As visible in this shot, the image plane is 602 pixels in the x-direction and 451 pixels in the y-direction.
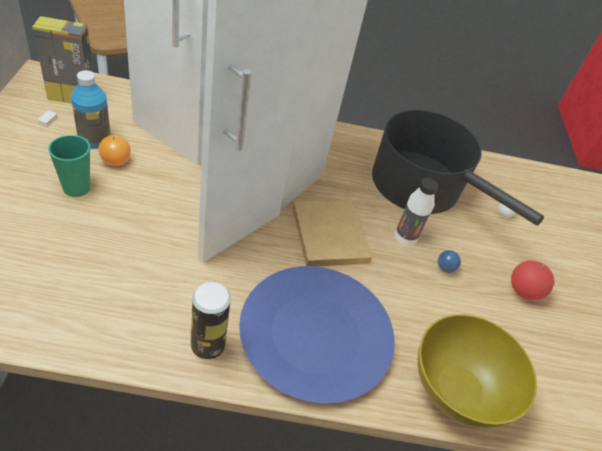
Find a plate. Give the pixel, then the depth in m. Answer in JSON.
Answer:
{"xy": [317, 334], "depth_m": 0.906}

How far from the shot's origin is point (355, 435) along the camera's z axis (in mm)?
1530

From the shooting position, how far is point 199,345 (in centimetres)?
81.9

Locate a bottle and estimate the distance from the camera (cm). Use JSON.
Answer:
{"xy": [90, 110], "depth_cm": 104.8}

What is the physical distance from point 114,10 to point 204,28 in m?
1.194

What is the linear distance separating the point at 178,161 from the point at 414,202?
47.6 cm

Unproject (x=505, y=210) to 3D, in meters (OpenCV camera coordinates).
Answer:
(0.420, -0.032, 1.153)

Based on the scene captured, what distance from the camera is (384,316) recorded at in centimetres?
93.5

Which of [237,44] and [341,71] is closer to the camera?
[237,44]

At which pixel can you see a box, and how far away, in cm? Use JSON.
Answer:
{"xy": [331, 233], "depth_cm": 103.9}

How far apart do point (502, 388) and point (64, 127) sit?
0.958 m

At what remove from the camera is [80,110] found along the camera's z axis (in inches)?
41.31

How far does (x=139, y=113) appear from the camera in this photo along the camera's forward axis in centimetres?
115.3

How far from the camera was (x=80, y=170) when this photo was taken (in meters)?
0.978

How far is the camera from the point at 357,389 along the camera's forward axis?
0.839 meters

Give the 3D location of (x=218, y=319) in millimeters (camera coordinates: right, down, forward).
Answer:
(-113, 129, 770)

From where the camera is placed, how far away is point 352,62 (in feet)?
9.301

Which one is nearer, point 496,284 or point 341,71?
point 341,71

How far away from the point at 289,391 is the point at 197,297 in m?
0.198

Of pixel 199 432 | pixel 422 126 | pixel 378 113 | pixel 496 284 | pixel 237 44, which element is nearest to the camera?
pixel 237 44
